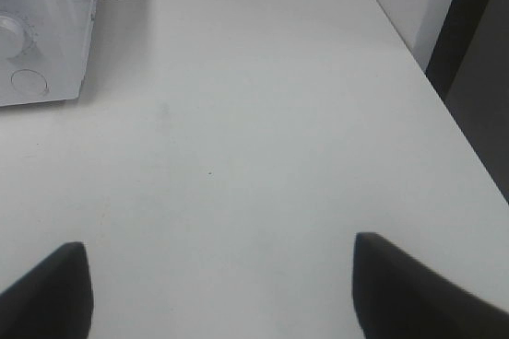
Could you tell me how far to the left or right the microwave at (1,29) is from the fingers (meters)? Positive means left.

0.188

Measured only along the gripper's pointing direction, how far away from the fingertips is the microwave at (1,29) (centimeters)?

34.0

